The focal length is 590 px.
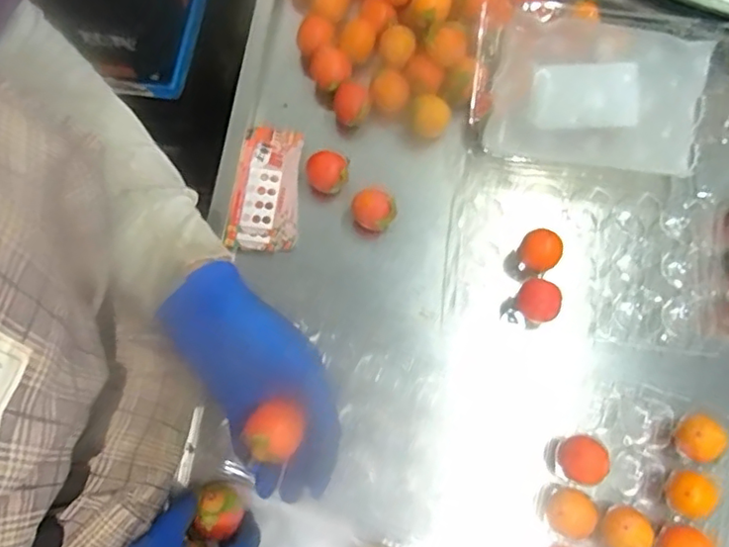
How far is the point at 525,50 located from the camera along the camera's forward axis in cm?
54.9

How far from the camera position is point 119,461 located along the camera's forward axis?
1.285 ft

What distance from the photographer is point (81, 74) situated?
392 mm

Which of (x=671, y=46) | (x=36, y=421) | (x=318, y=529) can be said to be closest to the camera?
(x=36, y=421)

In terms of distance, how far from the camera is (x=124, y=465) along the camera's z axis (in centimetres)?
39.5

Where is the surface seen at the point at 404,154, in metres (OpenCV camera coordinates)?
(0.040, -0.120, 0.594)

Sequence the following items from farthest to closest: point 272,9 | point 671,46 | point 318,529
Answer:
point 272,9 > point 671,46 > point 318,529

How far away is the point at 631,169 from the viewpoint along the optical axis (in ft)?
1.77

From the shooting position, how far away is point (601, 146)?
553 millimetres

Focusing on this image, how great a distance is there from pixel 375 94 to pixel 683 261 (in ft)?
1.09

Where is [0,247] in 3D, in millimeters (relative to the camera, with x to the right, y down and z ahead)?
(-136, -10, 223)

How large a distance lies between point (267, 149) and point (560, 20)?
0.30m

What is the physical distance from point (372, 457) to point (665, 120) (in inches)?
16.21

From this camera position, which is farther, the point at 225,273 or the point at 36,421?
the point at 225,273

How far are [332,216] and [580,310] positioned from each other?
9.85 inches

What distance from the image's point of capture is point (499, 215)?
0.56 m

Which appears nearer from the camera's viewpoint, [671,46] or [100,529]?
[100,529]

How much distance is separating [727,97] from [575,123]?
0.18 m

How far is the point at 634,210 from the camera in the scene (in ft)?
1.82

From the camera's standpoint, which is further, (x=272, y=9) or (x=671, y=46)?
(x=272, y=9)

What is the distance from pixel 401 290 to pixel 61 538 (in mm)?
321

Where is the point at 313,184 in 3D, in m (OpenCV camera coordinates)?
(-0.049, -0.085, 0.561)

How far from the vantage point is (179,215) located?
38.1 centimetres
